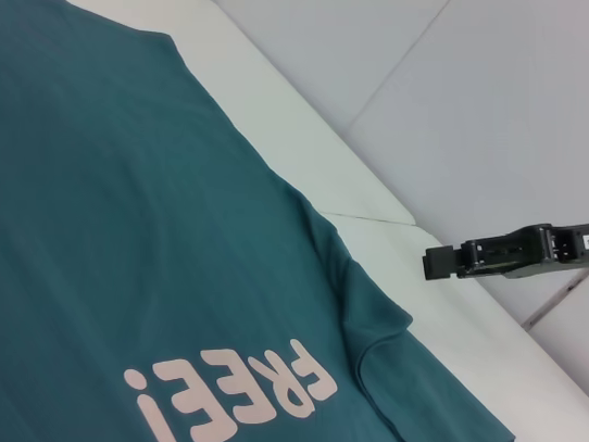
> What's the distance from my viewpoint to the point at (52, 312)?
The camera is 0.337 meters from the point at (52, 312).
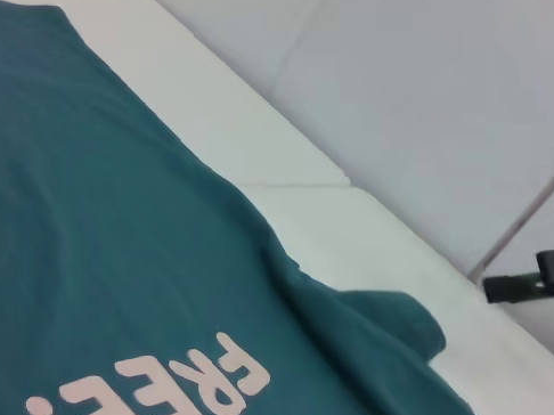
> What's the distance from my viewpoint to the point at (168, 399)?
The camera is 0.378 meters from the point at (168, 399).
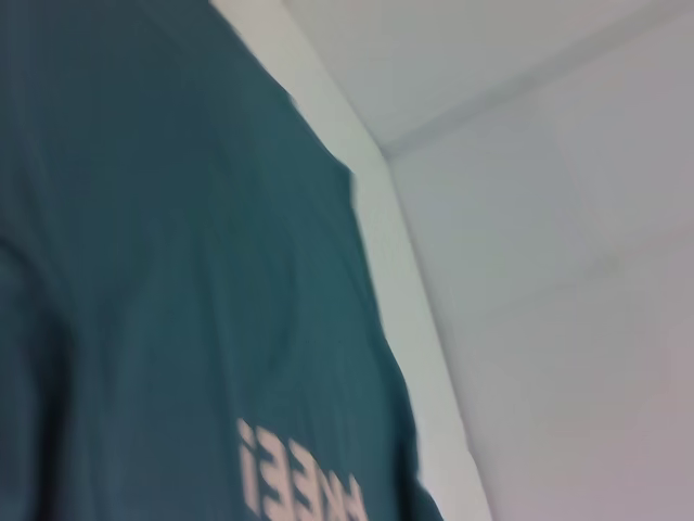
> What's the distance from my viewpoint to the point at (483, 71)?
The camera is 1.129 meters from the point at (483, 71).
